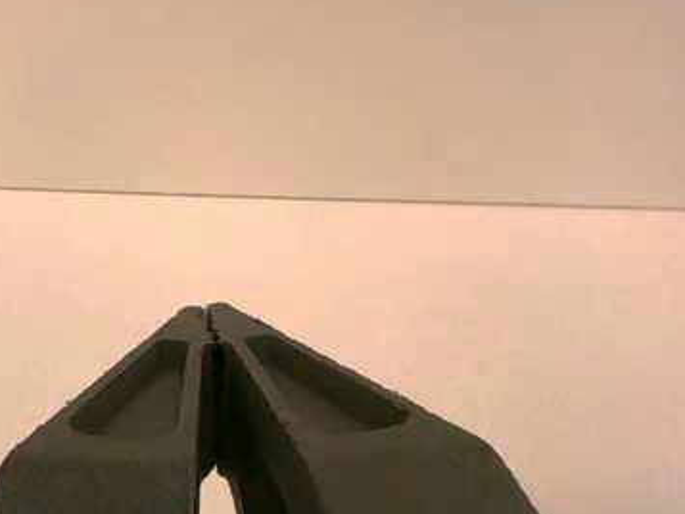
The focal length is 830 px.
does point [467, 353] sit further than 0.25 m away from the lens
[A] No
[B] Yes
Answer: [B]
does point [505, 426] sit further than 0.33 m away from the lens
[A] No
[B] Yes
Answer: [B]
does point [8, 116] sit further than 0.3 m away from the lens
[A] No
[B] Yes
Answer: [B]
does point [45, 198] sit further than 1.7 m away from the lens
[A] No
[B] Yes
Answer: [A]
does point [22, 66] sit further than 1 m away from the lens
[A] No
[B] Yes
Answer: [A]
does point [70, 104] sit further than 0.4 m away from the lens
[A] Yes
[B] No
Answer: [A]
